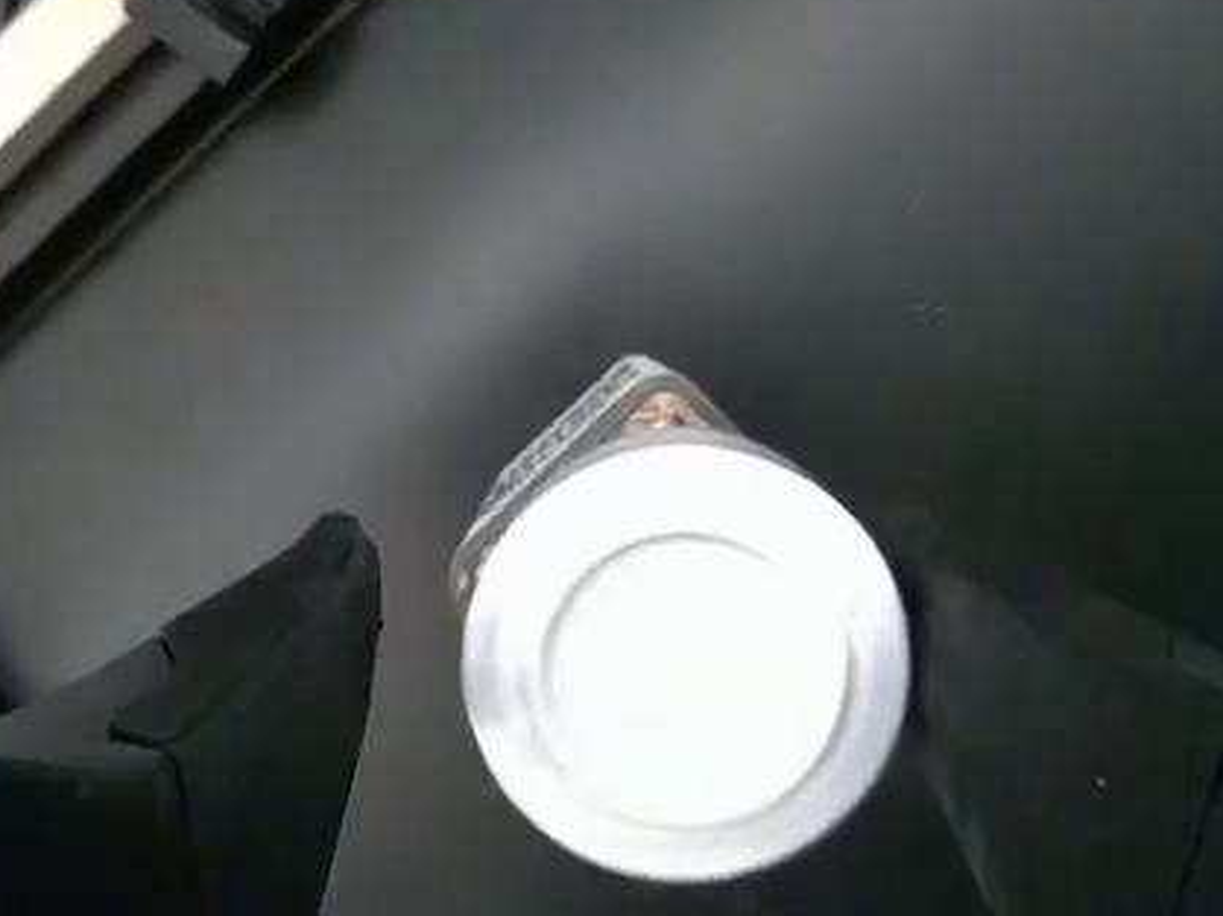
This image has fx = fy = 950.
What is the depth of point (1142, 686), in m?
0.065
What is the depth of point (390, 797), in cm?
20.0
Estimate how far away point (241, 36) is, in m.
0.167
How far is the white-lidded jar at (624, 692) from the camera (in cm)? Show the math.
Real size ~ 4.3 cm
Edges: (514, 804), (824, 493)
Apparent size = sqrt((824 - 514)**2 + (804 - 493)**2) = 439 px
Distance from the camera = focal length * real size / apparent size = 950 * 4.3 / 439 = 9.3 cm
